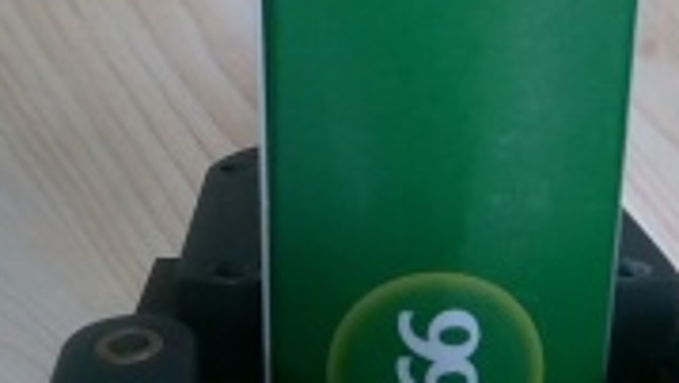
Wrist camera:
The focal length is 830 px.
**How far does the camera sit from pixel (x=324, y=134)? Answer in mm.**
67 mm

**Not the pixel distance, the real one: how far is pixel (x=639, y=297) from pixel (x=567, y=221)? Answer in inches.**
0.7 in

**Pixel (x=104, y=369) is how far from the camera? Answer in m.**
0.070 m

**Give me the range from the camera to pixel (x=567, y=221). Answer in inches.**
2.7 in

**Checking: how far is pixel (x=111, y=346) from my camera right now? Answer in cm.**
7.5 cm

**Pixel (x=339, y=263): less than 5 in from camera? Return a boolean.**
True

